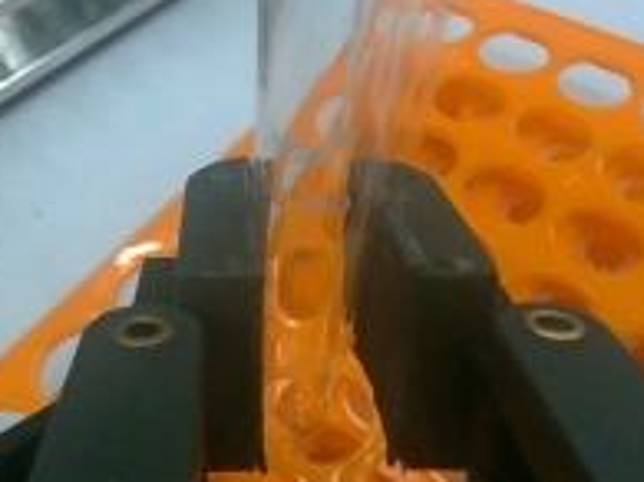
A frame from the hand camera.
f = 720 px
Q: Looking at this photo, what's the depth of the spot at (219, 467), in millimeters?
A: 82 mm
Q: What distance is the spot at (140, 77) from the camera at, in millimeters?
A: 269 mm
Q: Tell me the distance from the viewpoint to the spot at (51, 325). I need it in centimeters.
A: 14.9 cm
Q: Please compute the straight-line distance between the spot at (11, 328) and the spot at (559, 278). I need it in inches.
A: 6.0 in
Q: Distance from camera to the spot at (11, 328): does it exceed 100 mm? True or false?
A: true
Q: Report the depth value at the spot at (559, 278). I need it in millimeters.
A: 153 mm
